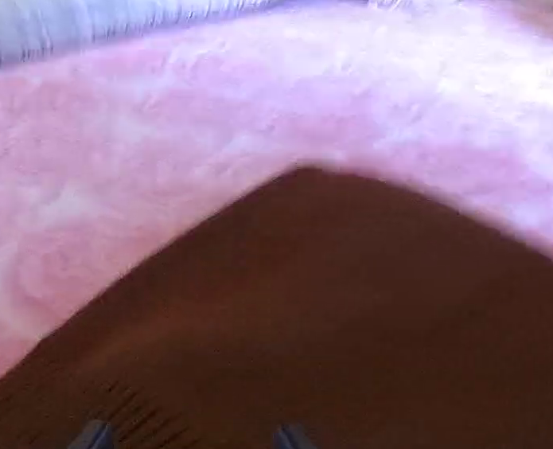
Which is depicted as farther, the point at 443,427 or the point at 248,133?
the point at 248,133

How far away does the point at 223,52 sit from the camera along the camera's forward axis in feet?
2.413

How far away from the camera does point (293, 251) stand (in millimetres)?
274

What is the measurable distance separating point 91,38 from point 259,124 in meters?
0.347

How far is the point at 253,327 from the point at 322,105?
1.277 feet

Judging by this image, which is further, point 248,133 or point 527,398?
point 248,133

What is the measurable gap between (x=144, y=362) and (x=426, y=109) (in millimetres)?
456

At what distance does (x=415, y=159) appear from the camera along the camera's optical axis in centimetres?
46.7

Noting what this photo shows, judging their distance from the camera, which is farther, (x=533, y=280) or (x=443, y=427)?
(x=533, y=280)

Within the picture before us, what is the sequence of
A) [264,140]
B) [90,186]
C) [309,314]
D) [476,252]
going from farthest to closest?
[264,140] > [90,186] > [476,252] > [309,314]

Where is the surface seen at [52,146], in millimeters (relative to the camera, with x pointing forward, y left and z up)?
(486, 192, 71)

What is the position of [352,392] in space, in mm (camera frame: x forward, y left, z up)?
(203, -28, -59)

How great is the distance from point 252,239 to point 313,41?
0.576 metres

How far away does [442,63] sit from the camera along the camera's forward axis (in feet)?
2.409

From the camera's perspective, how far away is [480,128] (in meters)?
0.539

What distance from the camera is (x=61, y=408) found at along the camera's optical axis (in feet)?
0.591

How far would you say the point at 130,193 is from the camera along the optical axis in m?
0.410

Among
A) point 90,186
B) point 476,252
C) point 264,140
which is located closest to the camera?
point 476,252

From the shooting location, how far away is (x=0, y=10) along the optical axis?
2.118 feet

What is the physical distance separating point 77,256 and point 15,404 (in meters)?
0.162

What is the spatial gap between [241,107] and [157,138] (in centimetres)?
10.3

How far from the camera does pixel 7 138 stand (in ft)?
1.636

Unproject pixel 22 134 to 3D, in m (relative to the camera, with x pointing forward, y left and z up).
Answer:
(0.505, 0.229, 0.087)
